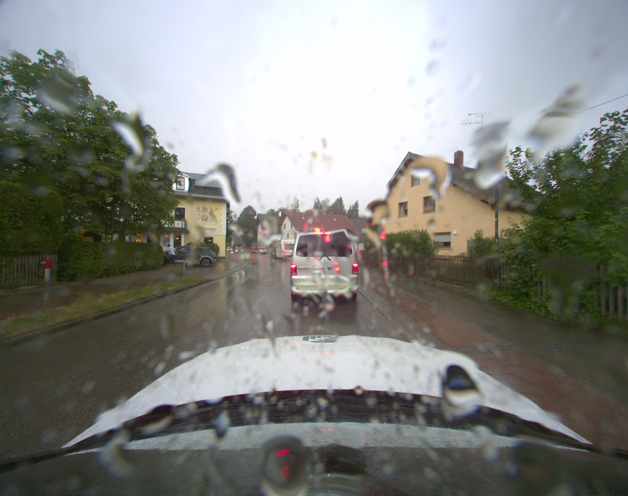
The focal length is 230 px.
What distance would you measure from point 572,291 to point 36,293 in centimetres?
1371

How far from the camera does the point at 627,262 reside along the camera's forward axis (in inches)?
147

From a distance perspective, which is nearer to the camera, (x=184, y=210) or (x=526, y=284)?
(x=526, y=284)

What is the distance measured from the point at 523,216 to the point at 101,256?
15.6m

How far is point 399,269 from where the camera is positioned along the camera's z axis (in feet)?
40.2

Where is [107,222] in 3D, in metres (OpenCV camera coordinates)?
(-10.53, -1.17, 11.74)

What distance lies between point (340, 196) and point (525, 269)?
460cm

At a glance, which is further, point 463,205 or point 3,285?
point 463,205

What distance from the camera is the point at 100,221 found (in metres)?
9.88

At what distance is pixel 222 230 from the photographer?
2629 centimetres

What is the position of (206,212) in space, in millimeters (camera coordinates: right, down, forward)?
(-12179, -3687, 25634)

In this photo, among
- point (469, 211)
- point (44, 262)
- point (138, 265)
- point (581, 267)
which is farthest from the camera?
point (469, 211)

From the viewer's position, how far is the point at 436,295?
22.4 ft

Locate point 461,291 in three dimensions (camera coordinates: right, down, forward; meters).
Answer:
(4.47, 1.38, 7.35)

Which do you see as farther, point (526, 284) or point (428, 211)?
point (428, 211)

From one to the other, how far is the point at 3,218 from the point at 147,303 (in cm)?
483

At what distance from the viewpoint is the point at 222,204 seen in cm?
2629

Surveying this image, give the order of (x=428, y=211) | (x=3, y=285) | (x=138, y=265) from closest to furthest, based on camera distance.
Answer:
1. (x=3, y=285)
2. (x=138, y=265)
3. (x=428, y=211)

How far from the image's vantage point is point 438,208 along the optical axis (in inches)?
635

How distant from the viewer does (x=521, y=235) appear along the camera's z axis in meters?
5.12

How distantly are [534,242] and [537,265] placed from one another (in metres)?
0.51

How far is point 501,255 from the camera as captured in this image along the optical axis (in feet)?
18.6

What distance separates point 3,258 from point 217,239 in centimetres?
1913
